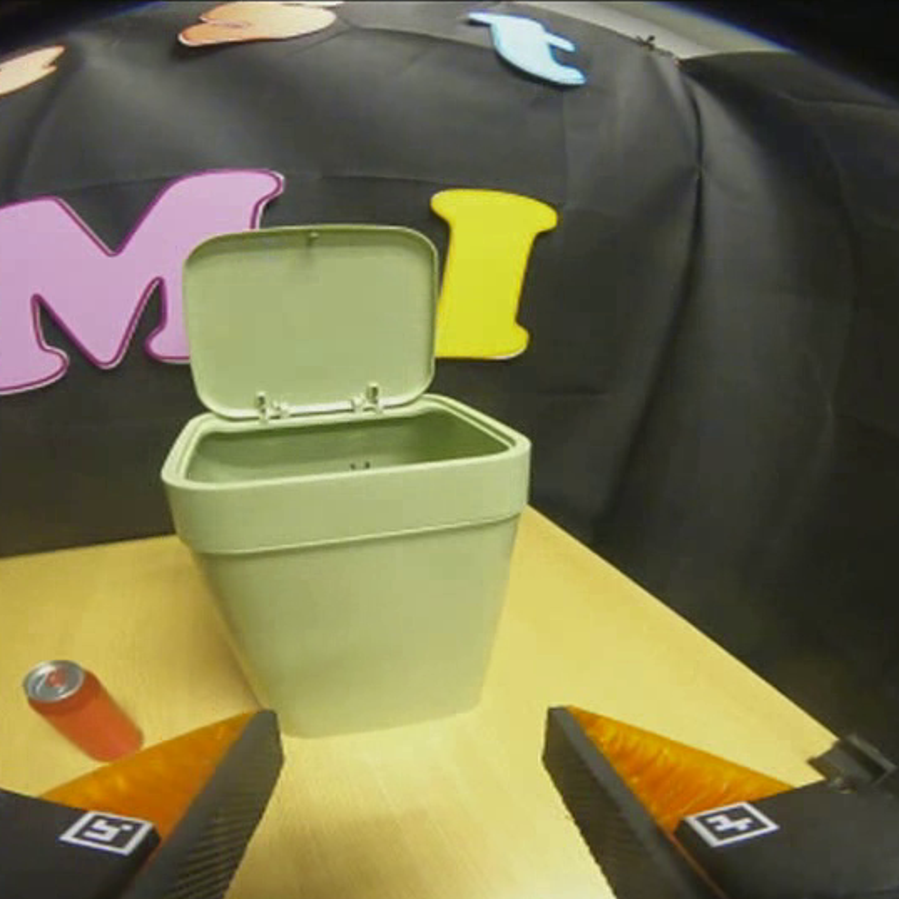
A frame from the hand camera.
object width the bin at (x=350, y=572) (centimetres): 20.8
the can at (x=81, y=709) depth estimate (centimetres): 32.2
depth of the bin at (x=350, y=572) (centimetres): 30.4
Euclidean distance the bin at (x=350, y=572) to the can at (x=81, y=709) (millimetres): 247
